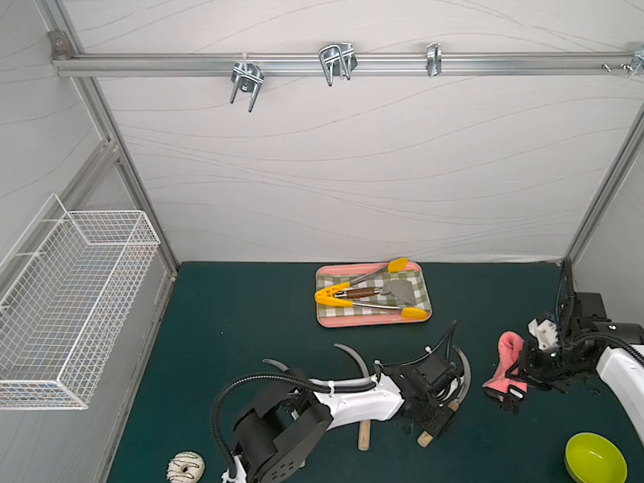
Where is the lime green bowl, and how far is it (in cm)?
(595, 462), 86.6 cm
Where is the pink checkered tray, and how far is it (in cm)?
(361, 293), 113.4 cm
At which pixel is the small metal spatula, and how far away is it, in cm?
(403, 290), 116.7 cm
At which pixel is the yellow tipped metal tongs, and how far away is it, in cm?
(325, 296), 111.6 cm
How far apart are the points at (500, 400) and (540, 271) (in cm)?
60.0
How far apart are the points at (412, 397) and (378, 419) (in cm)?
6.7
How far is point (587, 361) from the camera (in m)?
0.610
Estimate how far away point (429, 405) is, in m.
0.779
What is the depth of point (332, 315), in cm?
110.0
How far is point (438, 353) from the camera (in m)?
0.759
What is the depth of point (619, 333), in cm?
58.4
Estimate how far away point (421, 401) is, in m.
0.726
